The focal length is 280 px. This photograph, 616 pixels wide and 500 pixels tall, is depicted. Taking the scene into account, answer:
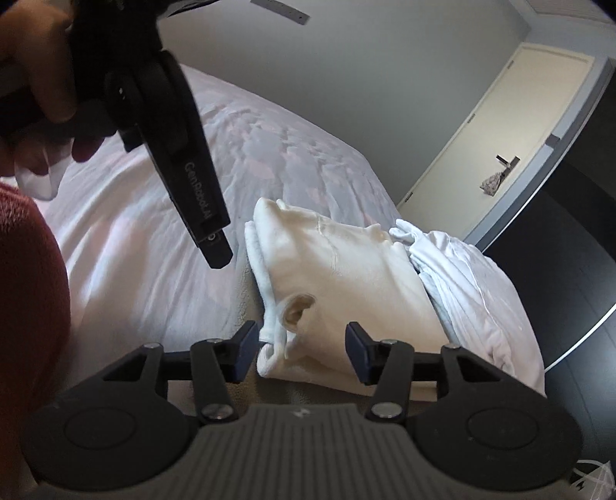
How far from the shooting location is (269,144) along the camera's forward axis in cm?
71.7

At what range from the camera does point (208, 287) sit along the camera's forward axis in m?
0.309

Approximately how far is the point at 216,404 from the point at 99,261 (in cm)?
26.1

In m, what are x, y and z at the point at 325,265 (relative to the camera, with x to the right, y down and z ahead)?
(0.022, 0.007, 0.272)

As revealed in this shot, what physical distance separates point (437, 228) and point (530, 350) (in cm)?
178.4

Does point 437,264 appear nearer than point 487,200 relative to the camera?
Yes

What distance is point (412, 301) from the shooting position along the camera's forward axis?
295 millimetres

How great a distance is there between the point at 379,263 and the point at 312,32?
6.550ft

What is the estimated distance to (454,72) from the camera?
1.674 m

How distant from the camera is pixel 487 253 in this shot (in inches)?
59.22

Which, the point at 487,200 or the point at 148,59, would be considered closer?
the point at 148,59

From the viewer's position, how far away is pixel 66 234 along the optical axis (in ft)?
0.752

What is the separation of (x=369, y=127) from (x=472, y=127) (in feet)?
2.868

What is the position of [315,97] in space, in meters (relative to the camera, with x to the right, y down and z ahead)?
(0.100, -1.170, 1.858)

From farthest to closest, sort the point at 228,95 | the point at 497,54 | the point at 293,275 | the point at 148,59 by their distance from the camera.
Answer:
the point at 497,54, the point at 228,95, the point at 293,275, the point at 148,59

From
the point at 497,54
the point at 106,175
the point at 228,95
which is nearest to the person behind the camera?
the point at 106,175

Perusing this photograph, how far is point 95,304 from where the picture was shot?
0.210 metres

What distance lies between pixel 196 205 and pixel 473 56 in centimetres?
256.6

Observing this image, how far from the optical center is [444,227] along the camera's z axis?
1.872 meters

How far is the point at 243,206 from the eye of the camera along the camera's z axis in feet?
1.465

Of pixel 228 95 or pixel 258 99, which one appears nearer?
pixel 228 95

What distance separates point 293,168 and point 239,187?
23.1 centimetres

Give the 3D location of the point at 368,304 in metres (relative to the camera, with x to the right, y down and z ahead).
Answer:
(0.060, 0.041, 0.251)
